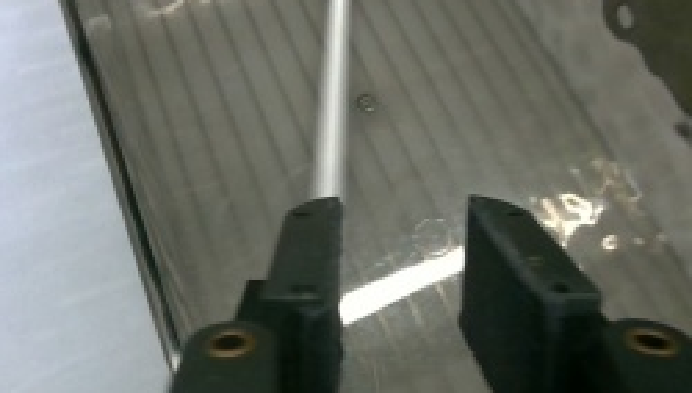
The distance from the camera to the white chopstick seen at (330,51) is 22.3 cm.
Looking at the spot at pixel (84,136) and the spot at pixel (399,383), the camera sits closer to the spot at pixel (399,383).
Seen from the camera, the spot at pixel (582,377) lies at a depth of 7.3 cm.
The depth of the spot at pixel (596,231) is 19.7 cm.
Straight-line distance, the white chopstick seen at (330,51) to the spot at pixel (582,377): 17.1 cm.
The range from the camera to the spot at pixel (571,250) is 19.4 cm.
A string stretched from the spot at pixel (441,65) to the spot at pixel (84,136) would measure 12.8 cm.
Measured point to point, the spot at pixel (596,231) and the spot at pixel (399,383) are 8.3 cm apart.
